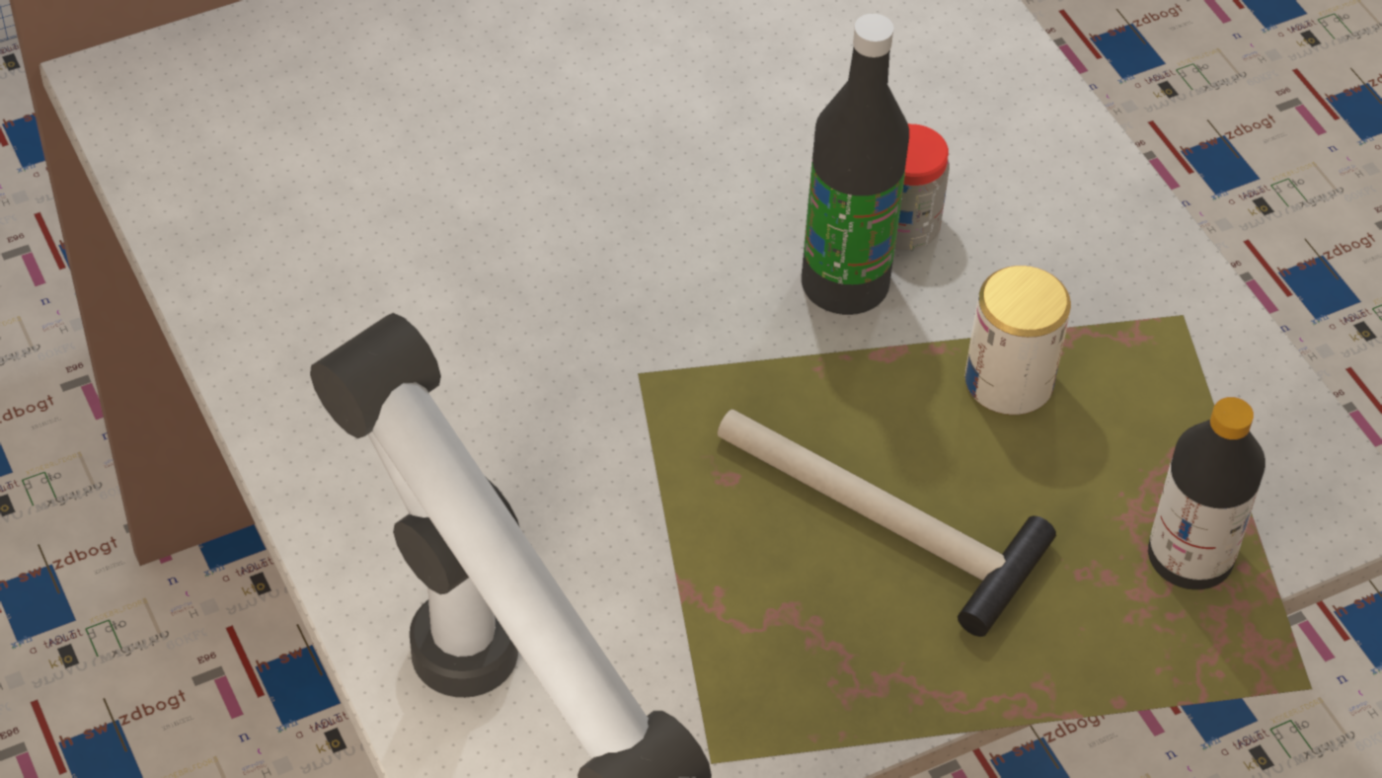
Prompt: quick q: the can @ (x=1017, y=340) under 3.5 m from the cam? Yes or no?
Response: Yes

Prompt: What's the spatial distance between the hammer @ (x=906, y=520) and the bottle @ (x=856, y=182)?
Response: About 0.27 m

Prompt: Please report the distance between the lens and the hammer @ (x=906, y=520).
Response: About 2.19 m

Prompt: For this image, determine the depth of the bottle @ (x=856, y=182).
Response: About 2.22 m

Prompt: How long would a straight line from the surface at (x=871, y=256) to the can @ (x=1017, y=340) be?
Response: About 0.16 m

Prompt: What's the distance from my viewpoint to the surface at (x=830, y=505)?
Response: About 2.23 m

